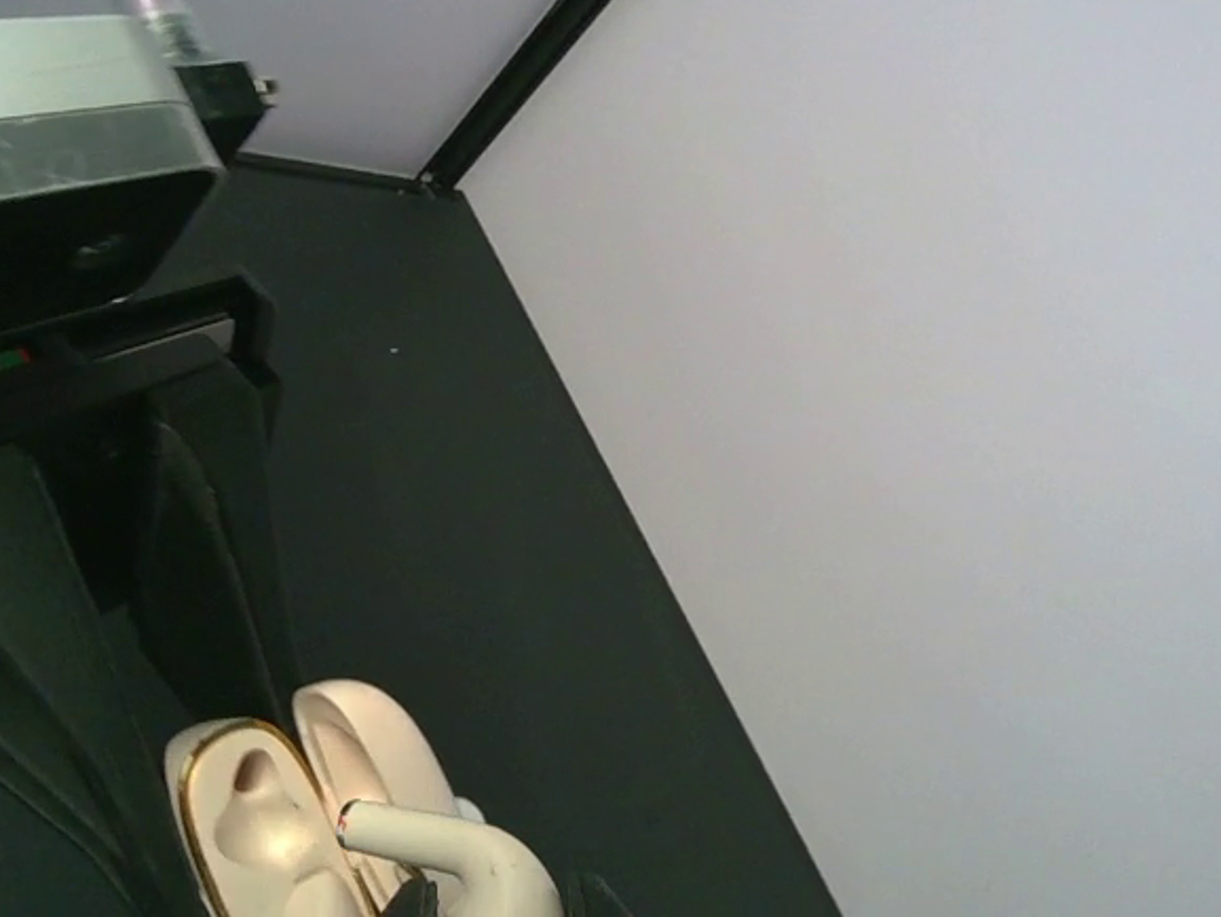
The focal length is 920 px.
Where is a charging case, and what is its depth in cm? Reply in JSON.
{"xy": [273, 869], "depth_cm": 15.1}
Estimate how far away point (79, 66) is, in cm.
10.8
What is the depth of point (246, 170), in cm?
78.3
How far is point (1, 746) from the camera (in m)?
0.153
